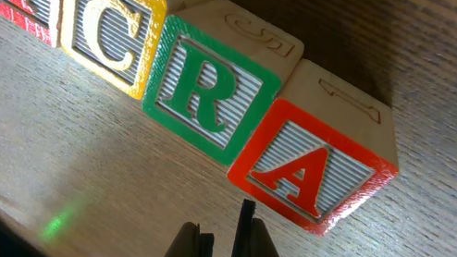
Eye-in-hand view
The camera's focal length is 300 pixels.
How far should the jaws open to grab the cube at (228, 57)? 3.0 cm
